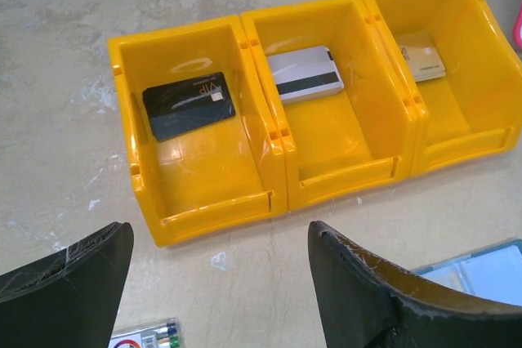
Query: Listing them right to left as the camera sees them, which should I name first, the silver-grey striped card at pixel column 305, row 73 or the black card at pixel column 190, row 105?
Result: the silver-grey striped card
Query: With the gripper at the image centre, which of its sides is more likely to bump the orange three-compartment plastic bin at pixel column 343, row 179, left or right?
Result: right
Query: To bring the silver-grey striped card at pixel column 305, row 73 and the gripper together by moving only the gripper, which way should it go in the camera view: left or right?
Result: right
Query: To drag the orange three-compartment plastic bin at pixel column 343, row 179 toward the centre of the photo, which way should it be pulled, right or left?
Result: left
Query: Picture this frame reflected across its vertical center line. On which side of the tan card at pixel column 423, row 62, right or left, does the black card at pixel column 190, row 105 land?
Result: right
Query: If this photo were rotated a quarter turn anticlockwise, which part would the tan card at pixel column 423, row 62 end up in, top or bottom?
Result: top
